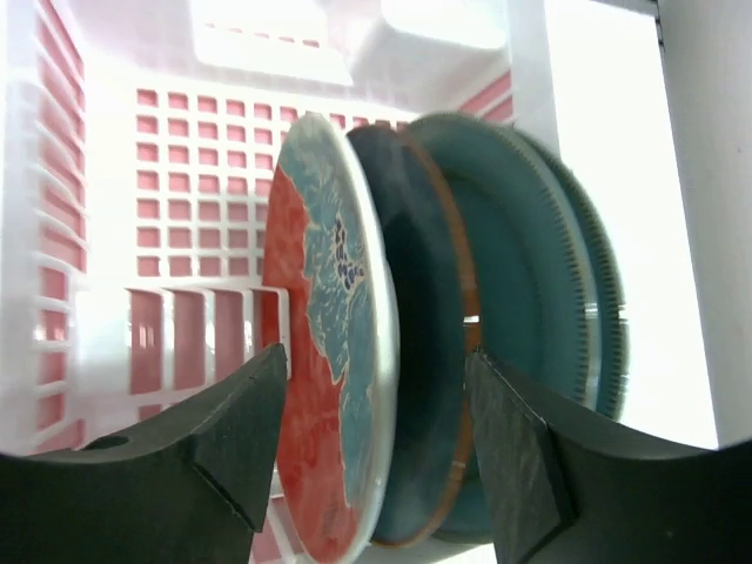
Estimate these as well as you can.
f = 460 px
Prompt: I need the distance from the fingertips to the dish rack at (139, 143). Tell me briefly.
Response: Roughly 0.267 metres.

Prompt: Figure out the distance from the fingertips to the dark teal plate at (534, 270). Answer in a sentence.
Response: I estimate 0.081 metres.

